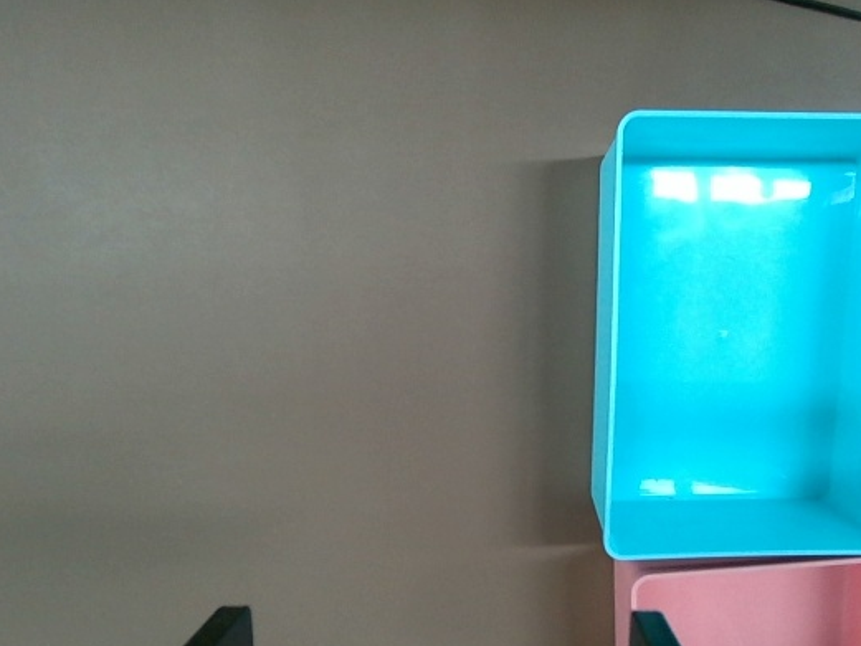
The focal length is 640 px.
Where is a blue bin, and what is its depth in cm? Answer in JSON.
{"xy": [774, 242], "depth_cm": 54.2}
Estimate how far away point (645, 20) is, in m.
0.50
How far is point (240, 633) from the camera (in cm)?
14.3
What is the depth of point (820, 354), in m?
0.56
